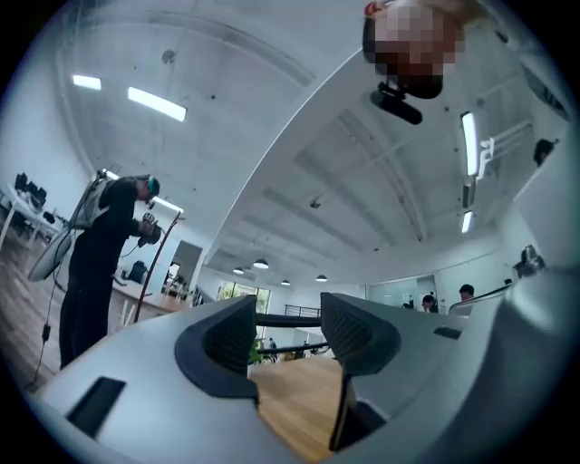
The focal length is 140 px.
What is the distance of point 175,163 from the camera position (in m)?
2.875

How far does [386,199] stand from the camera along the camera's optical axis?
9.521 ft

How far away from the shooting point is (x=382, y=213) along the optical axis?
11.001 feet

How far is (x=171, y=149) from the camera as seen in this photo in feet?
8.126

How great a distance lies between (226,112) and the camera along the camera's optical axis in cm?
184.5

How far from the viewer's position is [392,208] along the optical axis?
10.169ft

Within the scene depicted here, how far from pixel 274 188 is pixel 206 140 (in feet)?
6.219

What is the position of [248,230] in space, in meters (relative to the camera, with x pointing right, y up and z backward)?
(-1.528, -0.023, -5.052)

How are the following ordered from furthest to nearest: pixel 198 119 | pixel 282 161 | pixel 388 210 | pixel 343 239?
1. pixel 343 239
2. pixel 388 210
3. pixel 198 119
4. pixel 282 161

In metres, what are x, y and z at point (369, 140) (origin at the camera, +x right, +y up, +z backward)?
(1.247, 1.391, -1.734)

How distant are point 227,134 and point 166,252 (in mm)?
4163

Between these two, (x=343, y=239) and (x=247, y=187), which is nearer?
(x=247, y=187)

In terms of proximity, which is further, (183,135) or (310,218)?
(310,218)

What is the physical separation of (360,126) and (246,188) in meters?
1.853

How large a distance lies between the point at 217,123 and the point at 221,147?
531 mm

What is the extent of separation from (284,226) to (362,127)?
12.079ft

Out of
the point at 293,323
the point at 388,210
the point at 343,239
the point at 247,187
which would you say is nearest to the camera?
the point at 293,323

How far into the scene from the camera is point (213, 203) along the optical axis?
426.0 centimetres

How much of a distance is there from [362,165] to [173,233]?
5926 millimetres

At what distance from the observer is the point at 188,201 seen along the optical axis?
4285mm

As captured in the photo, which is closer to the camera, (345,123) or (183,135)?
(345,123)

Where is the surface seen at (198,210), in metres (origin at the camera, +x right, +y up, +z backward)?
(-3.465, 0.743, -4.684)

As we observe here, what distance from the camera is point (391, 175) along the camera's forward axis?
216.6 centimetres
